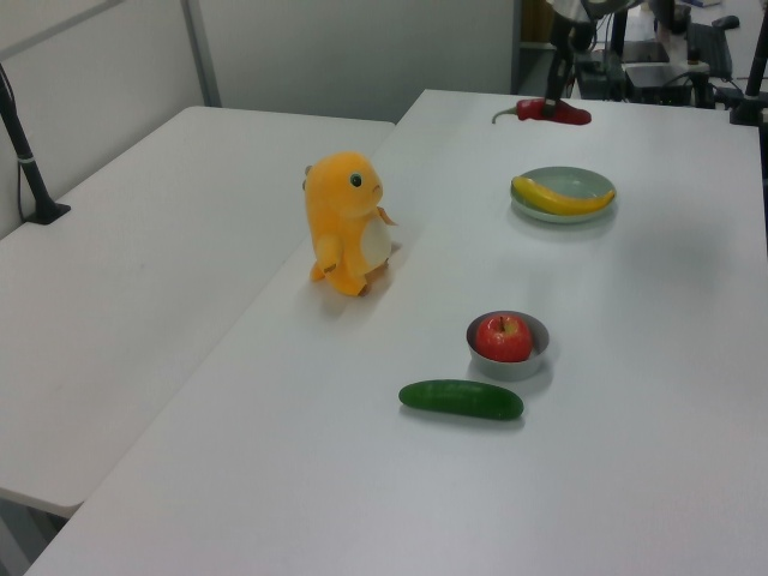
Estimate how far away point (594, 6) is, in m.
1.072
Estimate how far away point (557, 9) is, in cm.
121.4
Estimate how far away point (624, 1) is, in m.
1.046
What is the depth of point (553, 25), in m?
1.242
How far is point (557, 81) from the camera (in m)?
1.251
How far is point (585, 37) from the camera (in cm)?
122.6
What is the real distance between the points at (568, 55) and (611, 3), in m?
0.192
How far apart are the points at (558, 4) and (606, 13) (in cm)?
15.4
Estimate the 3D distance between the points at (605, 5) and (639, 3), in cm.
6.6
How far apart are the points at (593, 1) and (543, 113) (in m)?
0.288
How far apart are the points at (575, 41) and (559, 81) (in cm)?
6.7
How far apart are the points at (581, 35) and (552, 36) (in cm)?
5.0
